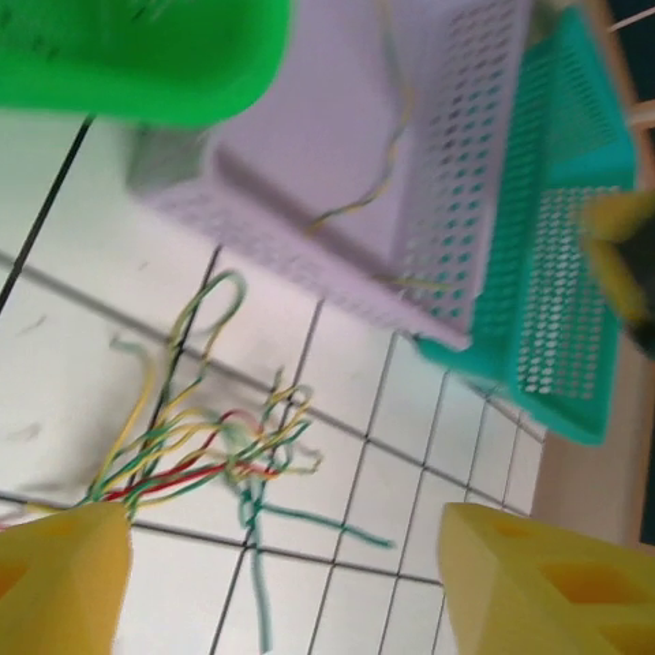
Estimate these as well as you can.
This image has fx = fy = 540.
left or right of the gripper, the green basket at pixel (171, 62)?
left
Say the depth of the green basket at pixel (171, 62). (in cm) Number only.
24.2
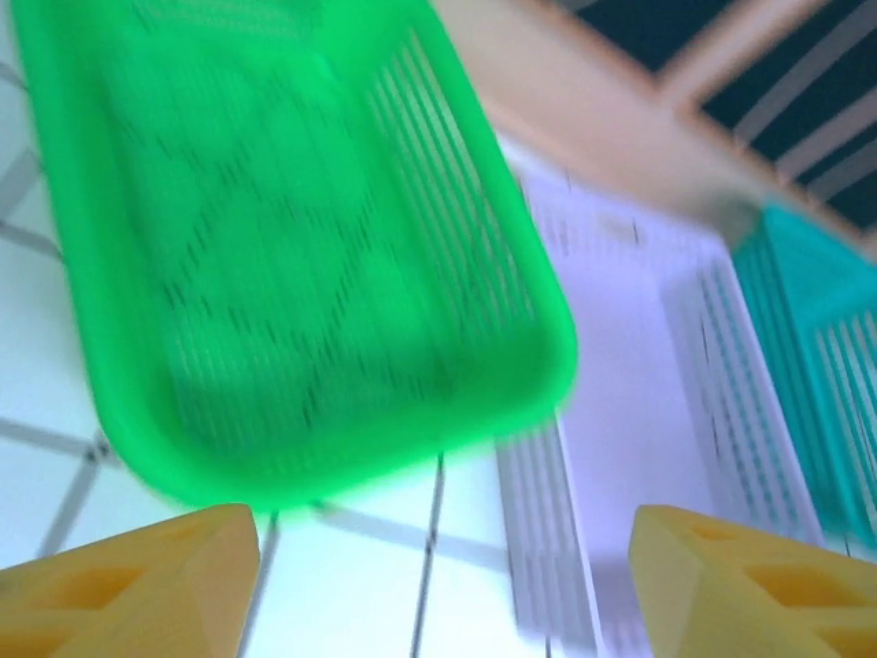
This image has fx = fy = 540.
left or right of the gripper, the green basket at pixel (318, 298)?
left
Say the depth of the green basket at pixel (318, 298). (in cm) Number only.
37.2
